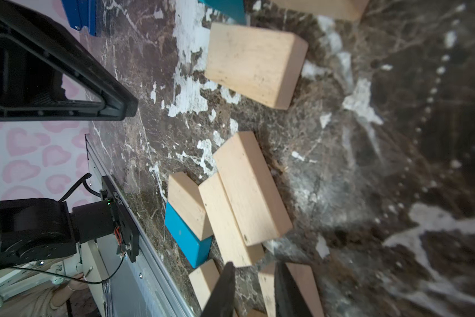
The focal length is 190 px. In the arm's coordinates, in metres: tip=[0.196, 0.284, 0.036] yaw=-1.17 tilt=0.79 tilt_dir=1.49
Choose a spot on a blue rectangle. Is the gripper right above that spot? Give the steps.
Blue rectangle: at (196, 249)
Where the gripper would land: (284, 250)
Gap right in the picture ≈ -0.080 m
Gap up in the picture ≈ -0.025 m
Picture right, in the arm's axes = (cos(yaw), sin(yaw)) = (cos(-1.17), sin(-1.17)) = (0.390, -0.921)
Picture up, in the arm's axes = (-sin(yaw), cos(yaw)) = (0.921, 0.390)
Move = gap right · picture right + gap up · picture up = -0.080 · (0.390, -0.921) + (-0.025) · (0.921, 0.390) = (-0.054, 0.064) m
Goal = tip + move = (0.196, 0.284) + (-0.054, 0.064) = (0.142, 0.348) m
Length of the move = √((-0.054)² + 0.064²) = 0.084 m
Lined up (within 0.02 m)? 0.084 ≥ 0.02, so no
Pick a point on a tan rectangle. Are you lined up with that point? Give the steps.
Tan rectangle: at (256, 57)
Where the gripper would land: (284, 250)
Gap right in the picture ≈ -0.007 m
Gap up in the picture ≈ 0.100 m
Picture right, in the arm's axes = (cos(yaw), sin(yaw)) = (cos(-1.17), sin(-1.17)) = (0.390, -0.921)
Picture up, in the arm's axes = (-sin(yaw), cos(yaw)) = (0.921, 0.390)
Move = gap right · picture right + gap up · picture up = -0.007 · (0.390, -0.921) + 0.100 · (0.921, 0.390) = (0.089, 0.045) m
Goal = tip + move = (0.196, 0.284) + (0.089, 0.045) = (0.285, 0.329) m
Length of the move = √(0.089² + 0.045²) = 0.100 m
Lined up (within 0.02 m)? 0.100 ≥ 0.02, so no
